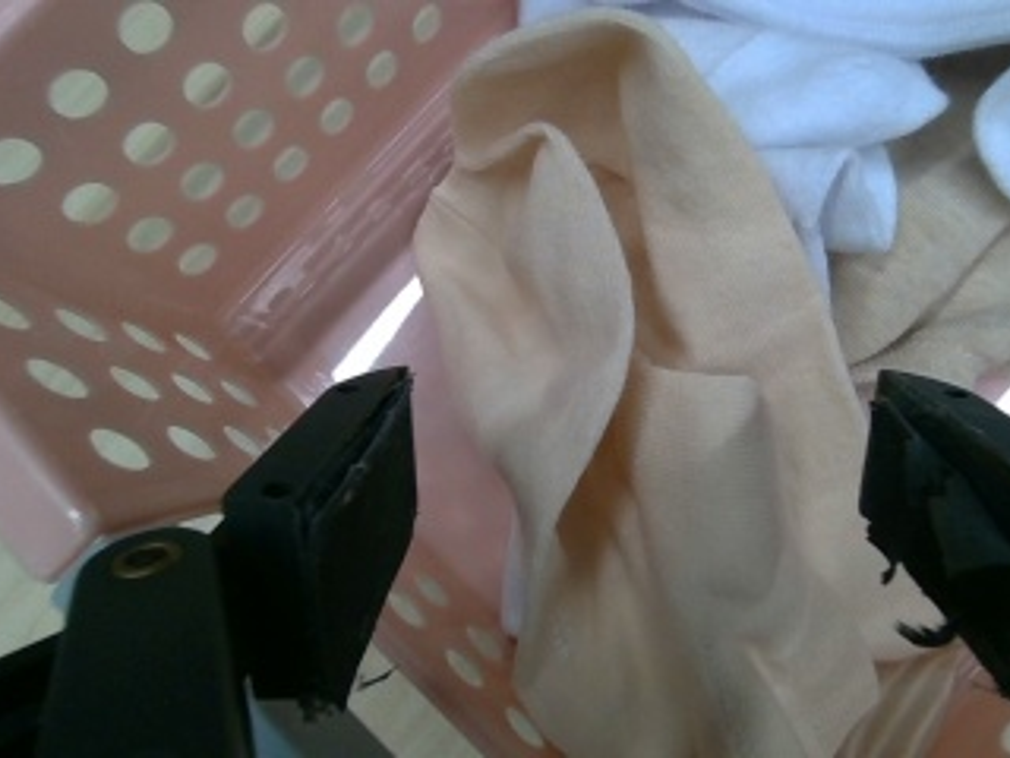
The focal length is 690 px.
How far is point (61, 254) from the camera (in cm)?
12.3
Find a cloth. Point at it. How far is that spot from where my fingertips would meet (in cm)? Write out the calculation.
Where the fingertips would meet: pixel (639, 424), depth ≈ 11.4 cm
Cloth: pixel (538, 263), depth ≈ 12.8 cm
Ahead = object depth - fingertip depth = 12.8 - 11.4 = 1.4 cm
Right of the fingertips ≈ -1.8 cm
Down from the fingertips ≈ -2.9 cm
Distance = sqrt(ahead^2 + right^2 + down^2) = sqrt(1.4^2 + (-1.8)^2 + (-2.9)^2) = 3.7 cm
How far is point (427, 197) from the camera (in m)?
0.172
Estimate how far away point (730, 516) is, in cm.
11.7
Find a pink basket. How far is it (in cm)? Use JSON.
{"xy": [184, 153], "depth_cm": 13.1}
